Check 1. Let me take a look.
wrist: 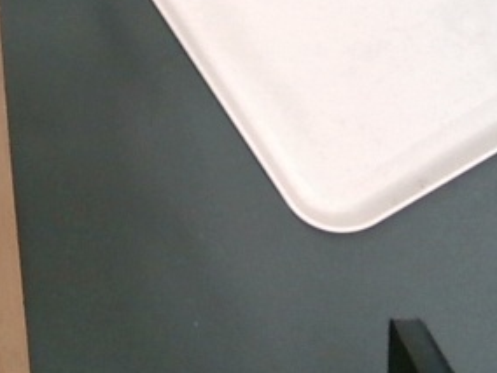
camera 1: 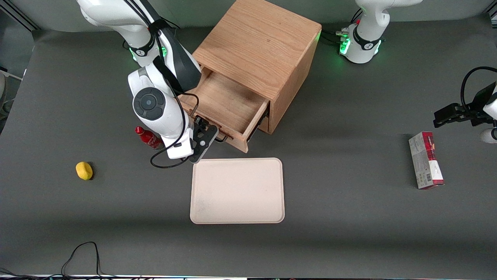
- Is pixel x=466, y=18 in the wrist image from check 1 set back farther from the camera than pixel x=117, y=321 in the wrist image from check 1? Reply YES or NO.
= NO
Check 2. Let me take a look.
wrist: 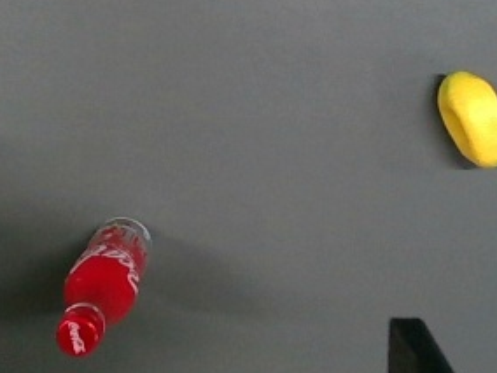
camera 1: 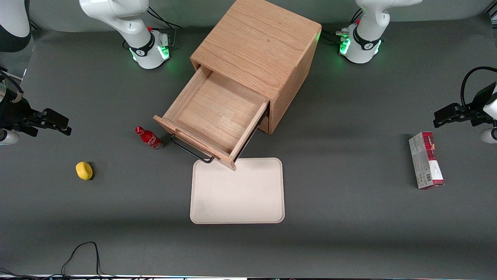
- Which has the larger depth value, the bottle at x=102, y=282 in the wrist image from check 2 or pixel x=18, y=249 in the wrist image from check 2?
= pixel x=18, y=249 in the wrist image from check 2
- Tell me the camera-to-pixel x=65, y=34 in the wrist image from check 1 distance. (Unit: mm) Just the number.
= 370
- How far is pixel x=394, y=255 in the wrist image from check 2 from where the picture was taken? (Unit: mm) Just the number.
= 630
